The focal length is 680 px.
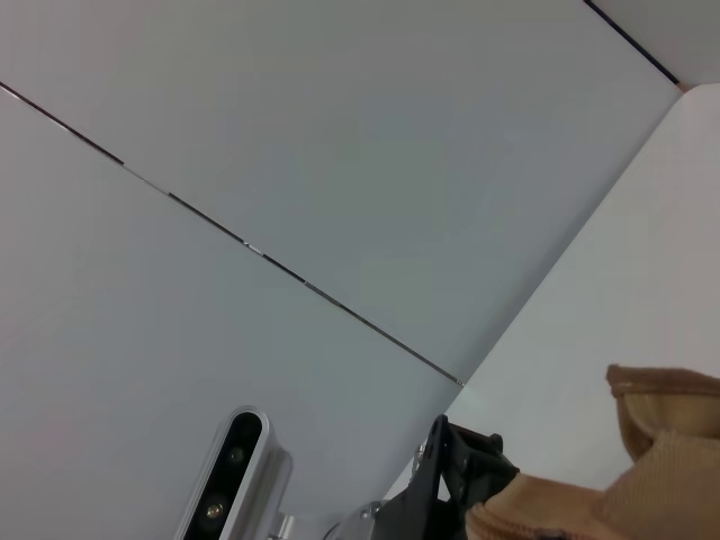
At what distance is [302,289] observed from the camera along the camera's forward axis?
2.378 ft

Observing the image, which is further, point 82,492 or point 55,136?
point 82,492

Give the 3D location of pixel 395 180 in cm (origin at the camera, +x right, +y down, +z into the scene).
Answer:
(2.9, -9.6, 71.6)

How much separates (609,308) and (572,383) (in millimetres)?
77

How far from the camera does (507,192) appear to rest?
0.740 metres

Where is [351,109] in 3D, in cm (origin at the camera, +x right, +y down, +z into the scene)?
(-1.6, -16.4, 69.1)

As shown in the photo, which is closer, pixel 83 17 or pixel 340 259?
pixel 83 17

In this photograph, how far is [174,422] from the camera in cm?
73.1

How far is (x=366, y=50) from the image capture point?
0.681 metres

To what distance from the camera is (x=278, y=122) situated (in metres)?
0.681

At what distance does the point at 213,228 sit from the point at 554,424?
378 mm

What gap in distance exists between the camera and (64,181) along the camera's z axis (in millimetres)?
658

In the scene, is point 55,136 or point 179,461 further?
point 179,461

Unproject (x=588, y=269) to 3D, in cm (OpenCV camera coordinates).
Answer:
(22.2, -0.2, 68.8)

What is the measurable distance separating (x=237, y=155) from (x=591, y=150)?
0.378m

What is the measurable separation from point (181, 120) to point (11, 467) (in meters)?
0.398

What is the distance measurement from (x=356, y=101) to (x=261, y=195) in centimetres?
13.5

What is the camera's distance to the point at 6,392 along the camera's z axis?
0.693 metres

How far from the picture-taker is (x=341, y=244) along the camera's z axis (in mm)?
722

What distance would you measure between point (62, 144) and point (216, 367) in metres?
0.267

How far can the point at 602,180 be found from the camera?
0.756 m
